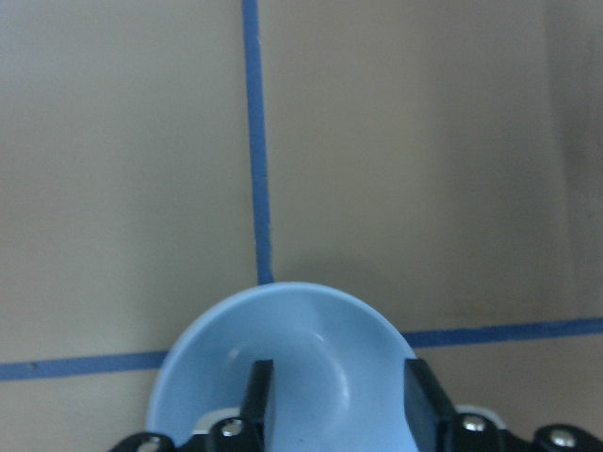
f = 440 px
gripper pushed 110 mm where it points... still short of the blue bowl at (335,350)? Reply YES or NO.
NO
